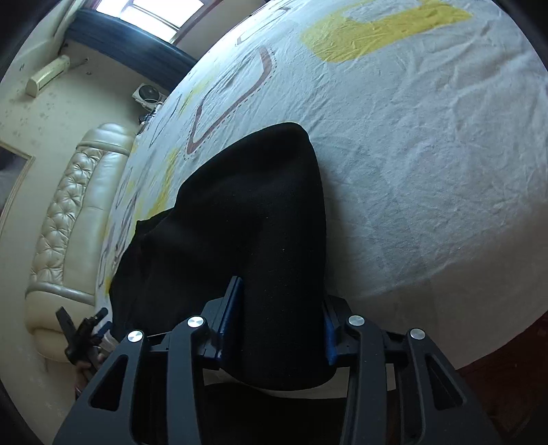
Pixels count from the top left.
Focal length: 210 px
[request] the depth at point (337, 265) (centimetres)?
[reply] roughly 11.1 centimetres
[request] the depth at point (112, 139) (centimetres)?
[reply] roughly 132.3 centimetres
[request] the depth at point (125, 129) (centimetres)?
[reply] roughly 147.3 centimetres
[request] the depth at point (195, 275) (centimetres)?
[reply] roughly 15.0 centimetres
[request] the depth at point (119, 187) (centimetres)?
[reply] roughly 119.0 centimetres
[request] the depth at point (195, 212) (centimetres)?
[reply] roughly 15.6 centimetres
